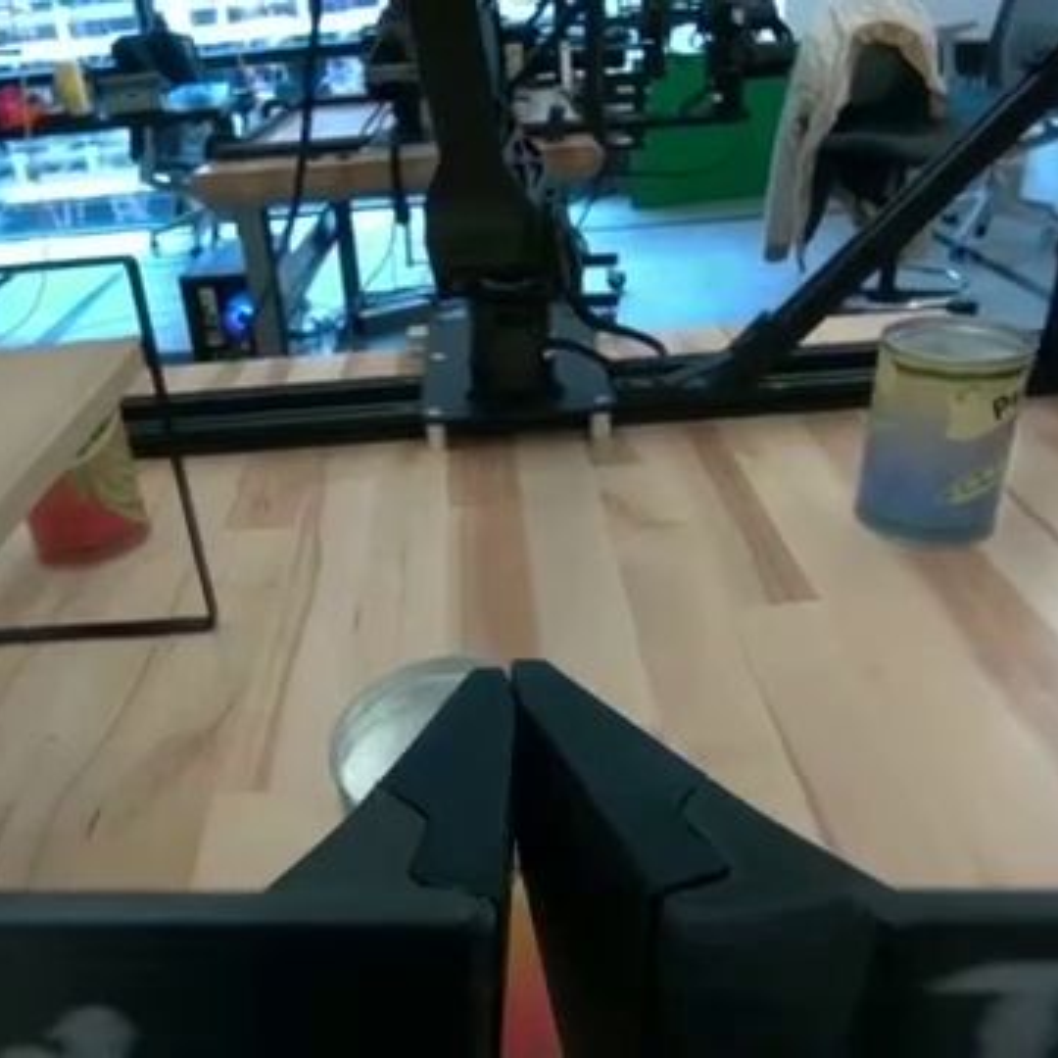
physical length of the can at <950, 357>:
111mm
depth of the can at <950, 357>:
436mm
